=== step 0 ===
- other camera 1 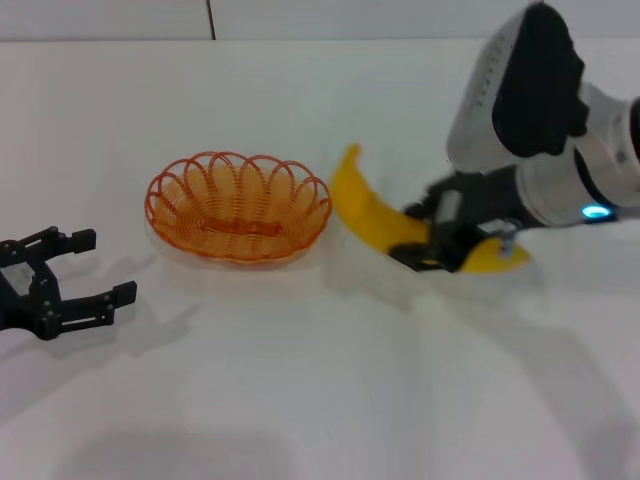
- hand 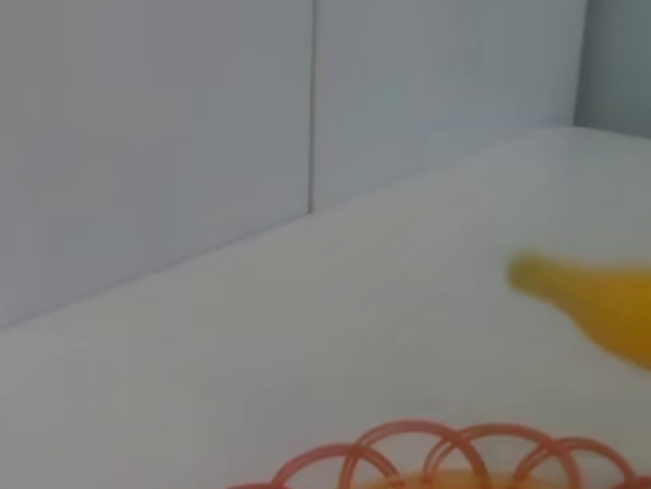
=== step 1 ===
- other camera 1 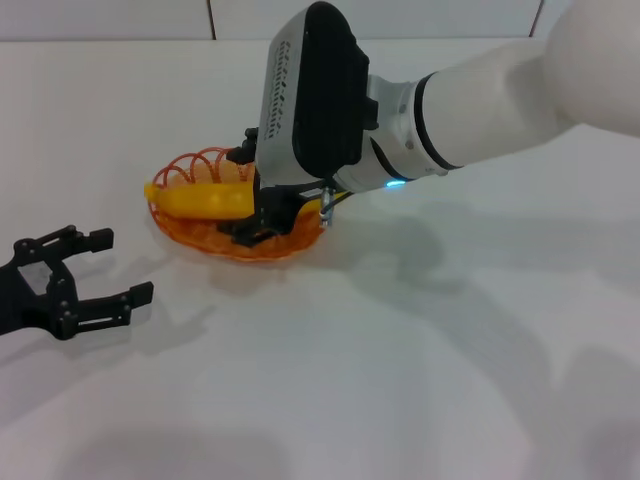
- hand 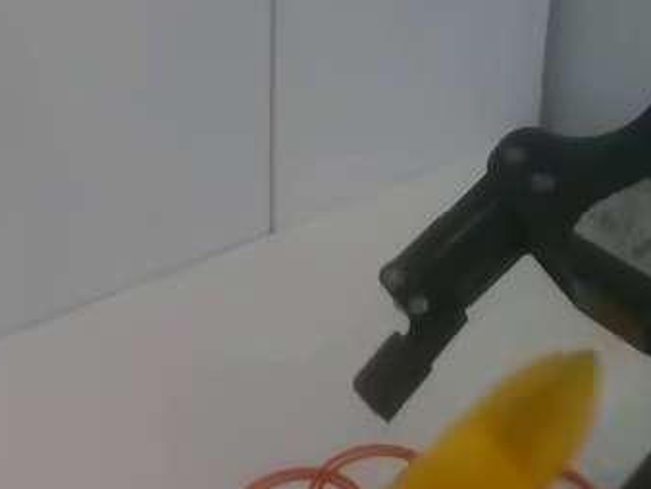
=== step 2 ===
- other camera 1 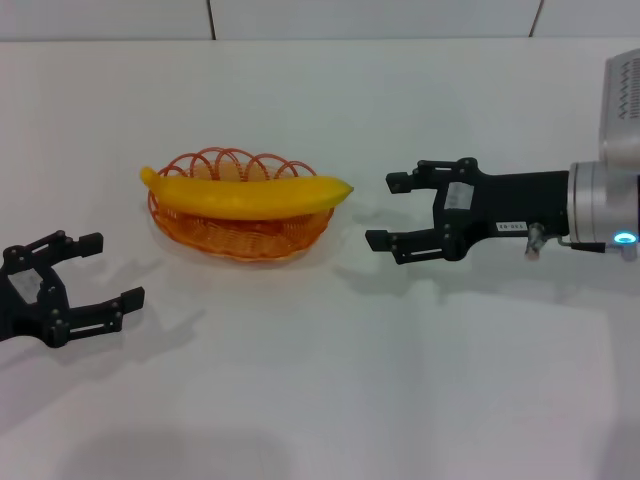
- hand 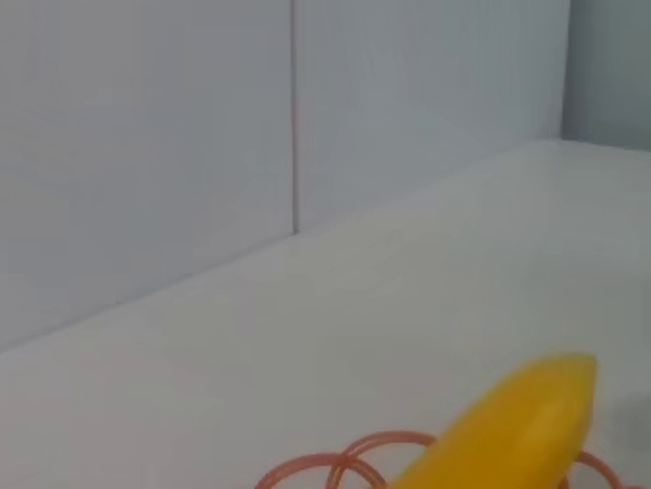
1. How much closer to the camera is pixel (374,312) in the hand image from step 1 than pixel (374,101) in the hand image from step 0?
141 millimetres
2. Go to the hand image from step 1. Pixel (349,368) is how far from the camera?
about 544 millimetres
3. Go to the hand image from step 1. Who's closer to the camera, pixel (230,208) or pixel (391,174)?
pixel (230,208)
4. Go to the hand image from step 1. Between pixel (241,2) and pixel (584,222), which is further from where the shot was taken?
pixel (241,2)
